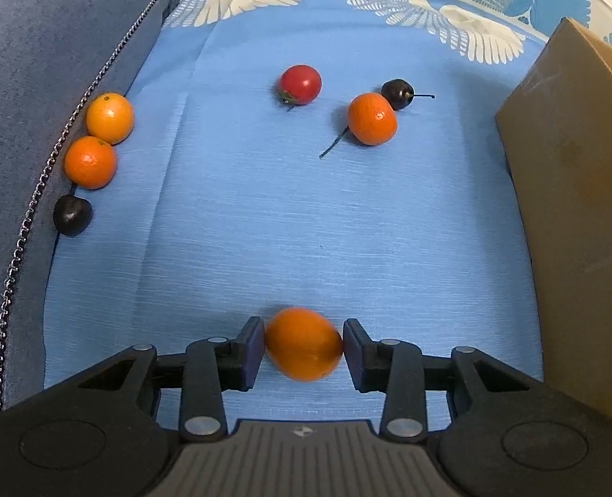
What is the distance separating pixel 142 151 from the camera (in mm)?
230

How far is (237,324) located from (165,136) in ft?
0.494

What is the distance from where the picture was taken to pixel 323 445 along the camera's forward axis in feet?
0.188

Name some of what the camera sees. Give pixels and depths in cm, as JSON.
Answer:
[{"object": "dark cherry", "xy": [72, 215], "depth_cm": 19.0}, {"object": "cardboard box", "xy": [592, 221], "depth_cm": 16.7}, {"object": "red tomato", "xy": [299, 84], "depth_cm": 23.9}, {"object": "orange", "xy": [303, 345], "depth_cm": 13.9}]

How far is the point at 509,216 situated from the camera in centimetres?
24.5

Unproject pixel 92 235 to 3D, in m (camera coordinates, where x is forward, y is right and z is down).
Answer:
(0.202, -0.145, -0.009)

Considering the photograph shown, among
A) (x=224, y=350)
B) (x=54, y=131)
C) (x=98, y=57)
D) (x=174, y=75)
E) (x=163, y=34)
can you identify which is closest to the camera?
(x=224, y=350)

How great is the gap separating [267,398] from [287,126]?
0.615 feet

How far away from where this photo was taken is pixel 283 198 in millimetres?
224

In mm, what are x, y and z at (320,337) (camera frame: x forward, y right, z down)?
(140, 6, 37)

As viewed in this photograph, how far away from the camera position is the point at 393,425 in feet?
0.202

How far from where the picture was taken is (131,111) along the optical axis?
0.741ft

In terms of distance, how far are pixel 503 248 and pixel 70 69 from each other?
1.116 feet

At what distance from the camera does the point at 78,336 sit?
0.174 metres

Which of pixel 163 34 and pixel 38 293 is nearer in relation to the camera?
pixel 38 293

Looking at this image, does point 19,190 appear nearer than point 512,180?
Yes

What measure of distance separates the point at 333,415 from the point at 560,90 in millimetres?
282

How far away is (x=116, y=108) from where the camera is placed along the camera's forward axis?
0.699 feet
